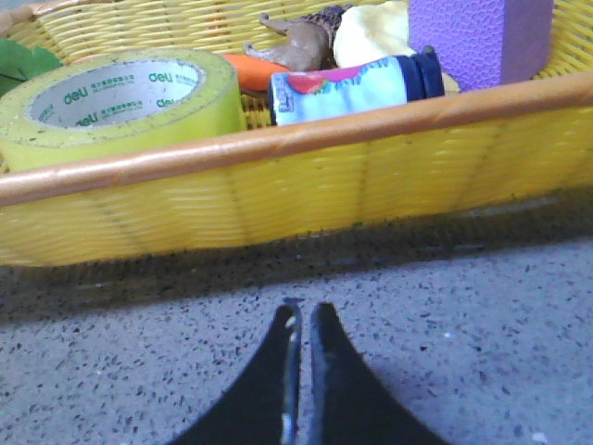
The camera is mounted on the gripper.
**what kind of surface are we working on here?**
It's a smooth grey speckled surface, like a stone-look tabletop or floor.

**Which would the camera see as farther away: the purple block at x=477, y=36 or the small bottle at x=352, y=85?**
purple block

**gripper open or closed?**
looks closed or nearly closed

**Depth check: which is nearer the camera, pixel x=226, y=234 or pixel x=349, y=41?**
pixel x=226, y=234

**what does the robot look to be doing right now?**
It seems to be near a yellow basket of mixed items, maybe for pick or place, but it's not clear which.

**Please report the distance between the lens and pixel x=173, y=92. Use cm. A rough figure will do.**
25

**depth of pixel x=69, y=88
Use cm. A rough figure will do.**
23

